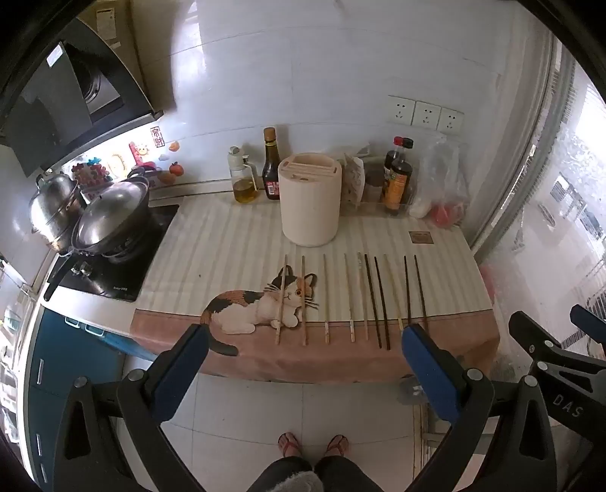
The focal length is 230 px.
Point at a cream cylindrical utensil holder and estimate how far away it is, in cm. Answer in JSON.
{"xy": [310, 198], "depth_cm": 49.7}
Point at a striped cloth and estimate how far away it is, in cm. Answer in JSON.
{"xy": [227, 246], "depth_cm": 63.4}
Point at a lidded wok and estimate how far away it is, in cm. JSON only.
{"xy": [110, 215], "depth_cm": 52.3}
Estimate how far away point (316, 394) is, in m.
1.046
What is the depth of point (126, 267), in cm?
58.1
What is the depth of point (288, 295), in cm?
53.8
